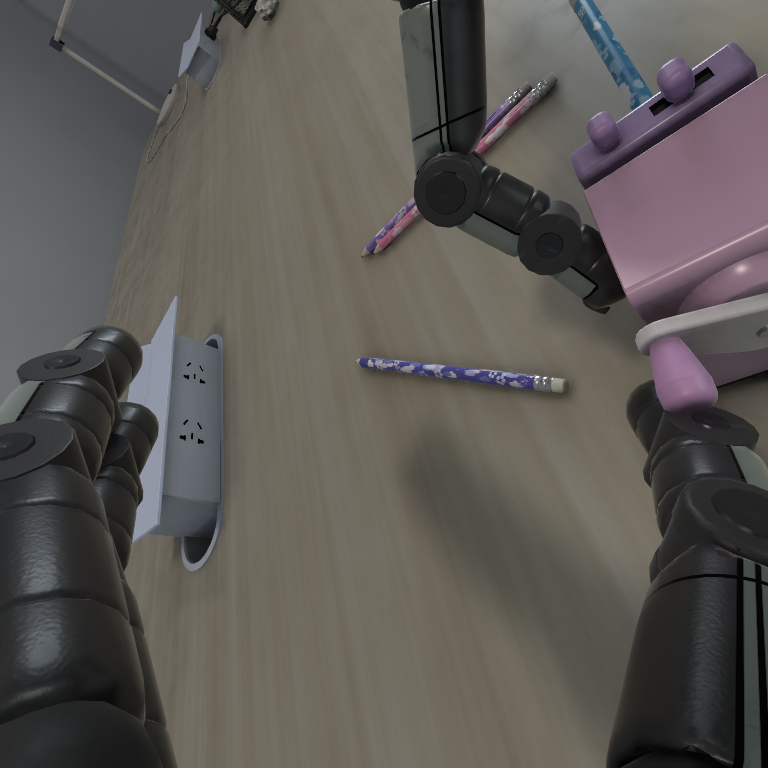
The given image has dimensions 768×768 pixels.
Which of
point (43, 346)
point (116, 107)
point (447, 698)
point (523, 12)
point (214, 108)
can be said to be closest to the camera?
point (447, 698)

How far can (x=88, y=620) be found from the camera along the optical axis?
46mm

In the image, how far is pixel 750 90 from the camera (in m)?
0.111

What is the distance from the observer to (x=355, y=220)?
0.392 metres

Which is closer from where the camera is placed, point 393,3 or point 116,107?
point 393,3

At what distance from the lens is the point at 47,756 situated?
0.034m

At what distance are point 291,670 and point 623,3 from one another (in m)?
0.429

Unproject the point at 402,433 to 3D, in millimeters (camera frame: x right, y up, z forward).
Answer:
(11, -30, 271)

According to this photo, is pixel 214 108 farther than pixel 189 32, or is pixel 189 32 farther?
pixel 189 32

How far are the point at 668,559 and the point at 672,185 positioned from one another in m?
0.093

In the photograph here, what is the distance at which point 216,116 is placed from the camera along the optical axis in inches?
38.24

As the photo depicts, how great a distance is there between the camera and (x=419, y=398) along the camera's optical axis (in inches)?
10.62

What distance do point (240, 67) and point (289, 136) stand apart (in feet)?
1.730

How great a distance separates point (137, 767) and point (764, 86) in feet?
0.551

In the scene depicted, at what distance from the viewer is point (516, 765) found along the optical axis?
0.172 meters

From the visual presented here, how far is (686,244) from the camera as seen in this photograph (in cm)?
11.0

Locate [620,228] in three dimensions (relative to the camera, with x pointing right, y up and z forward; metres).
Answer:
(0.064, 0.042, 0.124)

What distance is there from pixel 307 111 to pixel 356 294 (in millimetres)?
351

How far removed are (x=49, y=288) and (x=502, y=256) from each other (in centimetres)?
145.1

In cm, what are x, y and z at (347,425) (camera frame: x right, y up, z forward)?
(-2.5, -2.9, 31.2)

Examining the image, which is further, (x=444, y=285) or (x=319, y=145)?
(x=319, y=145)

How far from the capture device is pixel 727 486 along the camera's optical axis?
80 mm

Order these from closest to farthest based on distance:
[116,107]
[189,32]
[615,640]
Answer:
[615,640]
[116,107]
[189,32]
